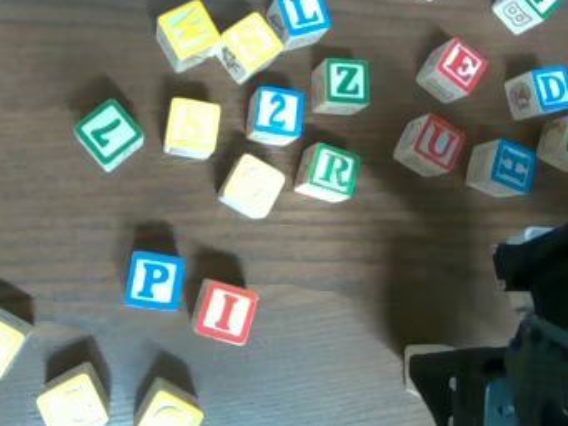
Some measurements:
Tell me whether the blue block at (157,268) is left or right of the end effector.
left
How far away from the fingertips is the yellow block at (190,142) (cm)? Digits only.
23.8
How far is the blue block at (157,268) from where the picture was taken (cm)? Digits only.
31.1
